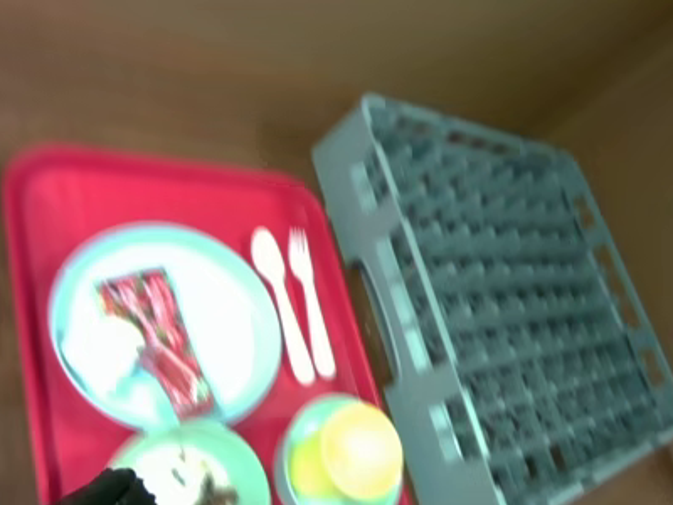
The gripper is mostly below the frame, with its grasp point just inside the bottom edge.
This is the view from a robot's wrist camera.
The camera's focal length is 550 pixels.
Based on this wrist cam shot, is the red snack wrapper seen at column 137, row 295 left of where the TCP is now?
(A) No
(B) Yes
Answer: (B) Yes
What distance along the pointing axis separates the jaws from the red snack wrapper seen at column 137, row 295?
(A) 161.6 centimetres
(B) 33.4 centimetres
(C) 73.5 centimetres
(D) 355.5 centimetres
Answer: (B) 33.4 centimetres
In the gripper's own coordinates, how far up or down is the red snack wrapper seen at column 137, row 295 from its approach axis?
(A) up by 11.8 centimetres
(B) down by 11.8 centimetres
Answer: (B) down by 11.8 centimetres
